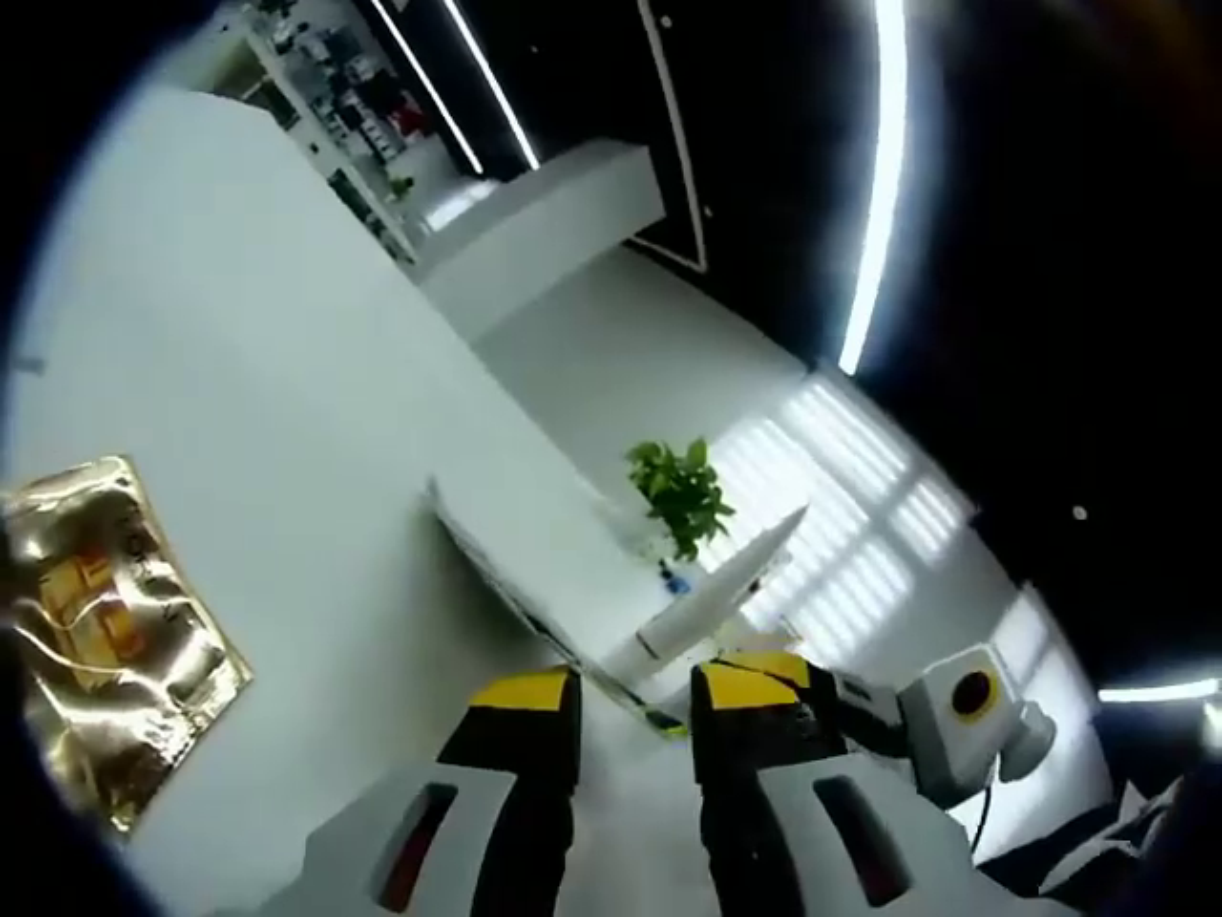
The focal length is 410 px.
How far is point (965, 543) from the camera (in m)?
2.081
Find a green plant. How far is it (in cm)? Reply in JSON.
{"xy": [680, 488], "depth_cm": 111.4}
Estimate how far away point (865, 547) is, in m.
2.287
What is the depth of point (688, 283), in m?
3.351
